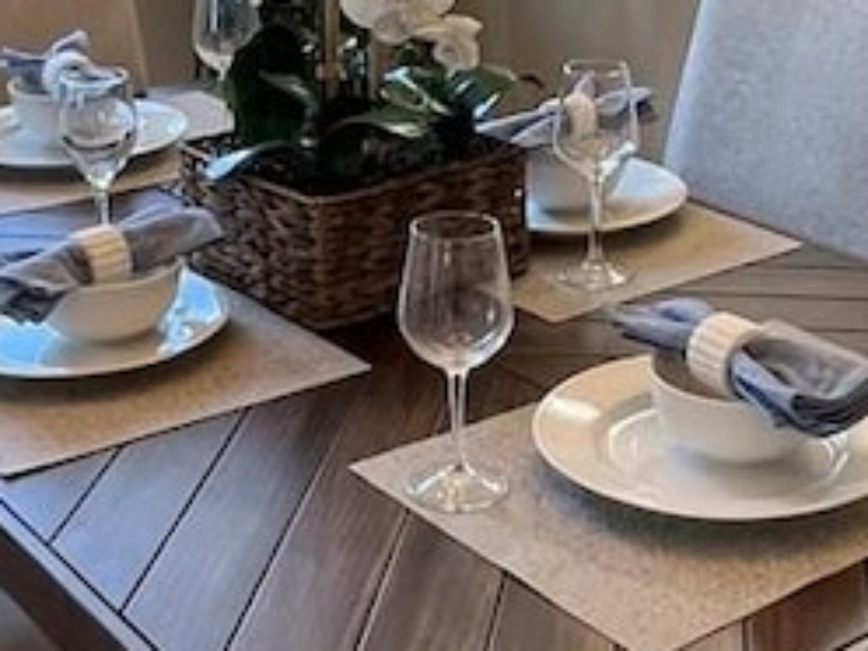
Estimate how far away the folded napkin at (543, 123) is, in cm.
185.0
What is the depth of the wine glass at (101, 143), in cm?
170.9
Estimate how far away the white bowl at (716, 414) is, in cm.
129.4
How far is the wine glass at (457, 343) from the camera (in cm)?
123.1
